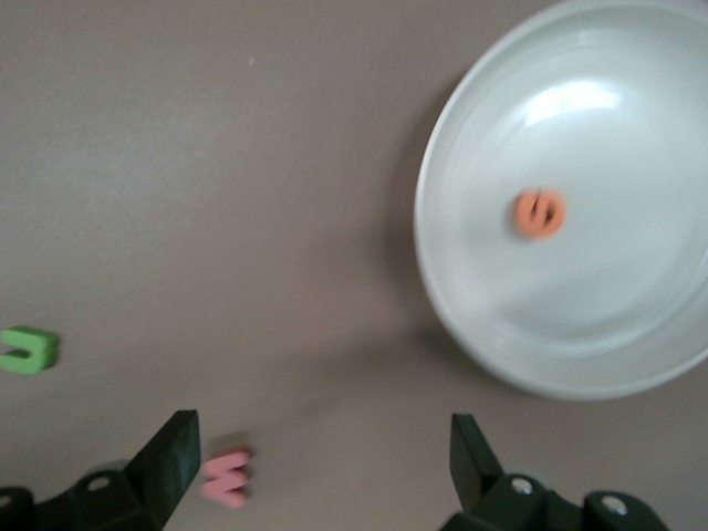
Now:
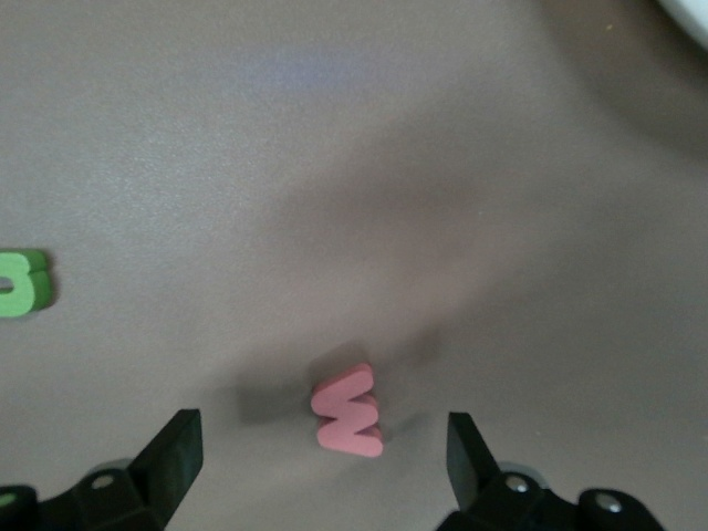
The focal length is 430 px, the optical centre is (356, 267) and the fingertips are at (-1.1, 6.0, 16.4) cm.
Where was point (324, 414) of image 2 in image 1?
[208, 475]
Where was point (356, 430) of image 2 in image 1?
[226, 490]
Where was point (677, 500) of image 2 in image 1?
out of view
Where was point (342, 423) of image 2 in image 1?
[218, 483]
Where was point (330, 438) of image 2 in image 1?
[207, 492]
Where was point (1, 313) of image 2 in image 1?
[19, 371]
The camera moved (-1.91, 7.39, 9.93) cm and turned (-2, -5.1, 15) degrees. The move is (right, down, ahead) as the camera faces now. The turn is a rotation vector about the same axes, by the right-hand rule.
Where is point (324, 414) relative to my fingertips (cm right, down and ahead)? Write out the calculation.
Same point in image 1: (208, 475)
Lens distortion: small
With the camera's turn undone = (208, 475) rotated by (2, 5.1, -15) degrees = (305, 478)
Parallax in y = 478 − 414 = 64 px
Pixels from centre = 478 − 267 = 211 px
Depth = (focal length × move down − pixels from centre × move ahead) ÷ parallax = (430 × 7.39 − 211 × 9.93) ÷ 64 = (3177.7 − 2095.23) ÷ 64 = 1082.47 ÷ 64 = 16.9 cm
Right of the camera = (x − centre x) × depth ÷ focal length = (324 − 356) × 16.9 ÷ 430 = -1.3 cm
Down from the camera = (y − centre y) × depth ÷ focal length = (414 − 267) × 16.9 ÷ 430 = 5.8 cm
From the fingertips = (right, down, depth) − fingertips = (-1.3, 5.8, 16.9) − (-1.1, 6.0, 16.4) = (-0.2, -0.2, 0.5) cm
If I closed now, would that point be between the fingertips? maybe
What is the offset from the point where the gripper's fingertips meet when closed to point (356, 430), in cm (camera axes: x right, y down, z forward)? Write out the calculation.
Same point in image 1: (226, 490)
Lens distortion: small
With the camera's turn undone = (226, 490) rotated by (2, 5.1, -15) degrees = (326, 488)
Parallax in y = 488 − 430 = 58 px
Pixels from centre = 488 − 267 = 221 px
Depth = (focal length × move down − pixels from centre × move ahead) ÷ parallax = (430 × 7.39 − 221 × 9.93) ÷ 58 = (3177.7 − 2194.53) ÷ 58 = 983.17 ÷ 58 = 17.0 cm
Right of the camera = (x − centre x) × depth ÷ focal length = (356 − 356) × 17.0 ÷ 430 = 0.0 cm
Down from the camera = (y − centre y) × depth ÷ focal length = (430 − 267) × 17.0 ÷ 430 = 6.4 cm
From the fingertips = (right, down, depth) − fingertips = (0.0, 6.4, 17.0) − (-1.1, 6.0, 16.4) = (1.1, 0.4, 0.6) cm
If I closed now, would that point be between the fingertips? maybe
